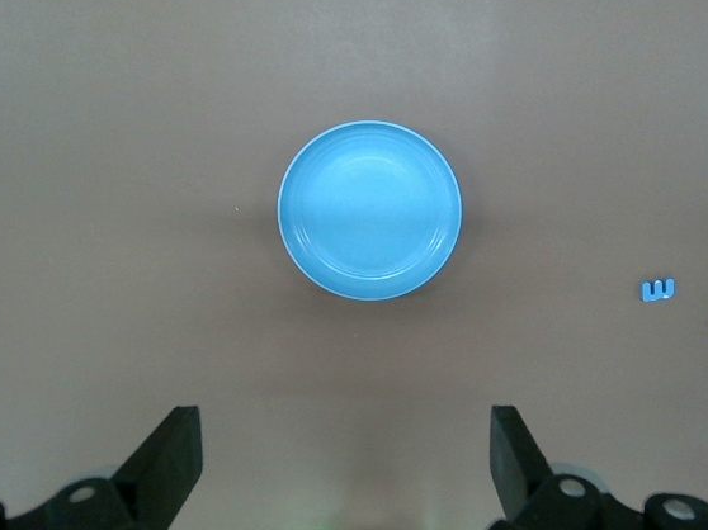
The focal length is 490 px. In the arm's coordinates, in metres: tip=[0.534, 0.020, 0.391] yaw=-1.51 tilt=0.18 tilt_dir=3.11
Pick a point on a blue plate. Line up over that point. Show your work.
Blue plate: pixel (369, 200)
Going straight down, the gripper lands at: (374, 194)
Offset right in the image ≈ -0.004 m
Offset up in the image ≈ -0.008 m
Image right, in the arm's axes = (cos(yaw), sin(yaw)) = (cos(-1.51), sin(-1.51)) = (0.061, -0.998)
Image up, in the arm's axes = (-sin(yaw), cos(yaw)) = (0.998, 0.061)
Move = offset right × image right + offset up × image up = -0.004 × (0.061, -0.998) + (-0.008) × (0.998, 0.061) = (-0.008, 0.004) m
New position = tip + move = (0.534, 0.020) + (-0.008, 0.004) = (0.526, 0.024) m
Distance to move = √((-0.008)² + 0.004²) = 0.009 m
Lined up to begin with (within 0.02 m)? 0.009 < 0.02, so yes
